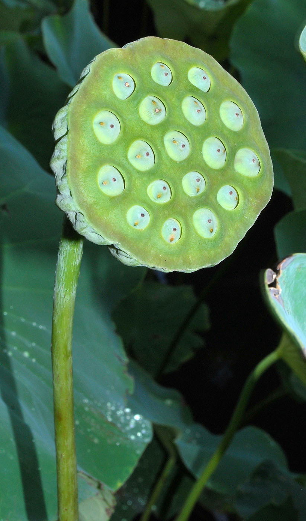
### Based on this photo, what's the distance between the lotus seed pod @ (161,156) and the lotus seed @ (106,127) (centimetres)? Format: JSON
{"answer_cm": 2.9}

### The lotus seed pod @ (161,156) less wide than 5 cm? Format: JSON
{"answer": false}

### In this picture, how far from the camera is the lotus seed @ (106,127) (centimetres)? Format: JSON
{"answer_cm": 28.8}

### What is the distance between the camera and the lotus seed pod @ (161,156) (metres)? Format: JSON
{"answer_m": 0.302}

